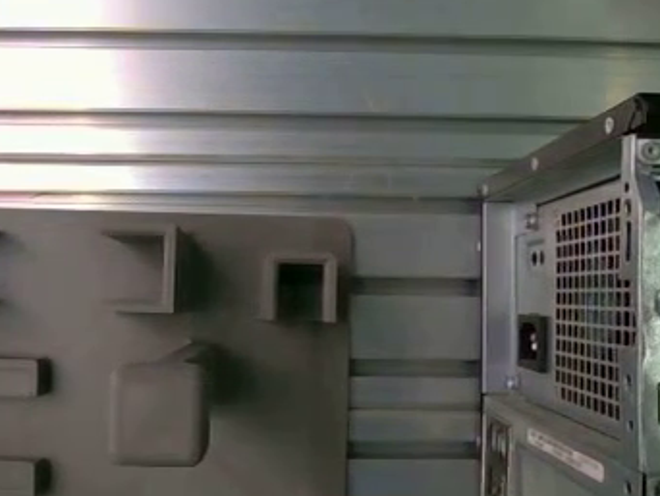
Estimate depth: the spot at pixel 41,99.
14.7 in.

I want to know how far the spot at pixel 41,99 is from the spot at pixel 197,20.
3.4 in.

What is the distance between the camera and the spot at pixel 197,20?
15.0 in.

Depth check: is the spot at pixel 435,215 in front of the spot at pixel 512,437 from the camera's point of view?
No.

